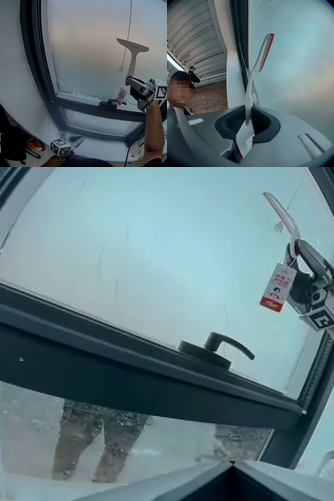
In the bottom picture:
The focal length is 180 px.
Which is closer to the camera if you compare pixel <183, 350> and pixel <332, 415>?

Pixel <183, 350>

Estimate the camera's range to pixel <260, 212>.

37.0cm

What's the camera's distance to pixel <271, 264>?

39.6cm

pixel <108, 297> or pixel <258, 472> nearer to camera

Pixel <258, 472>

how far between pixel <187, 380> and pixel <258, 472>

21.1cm

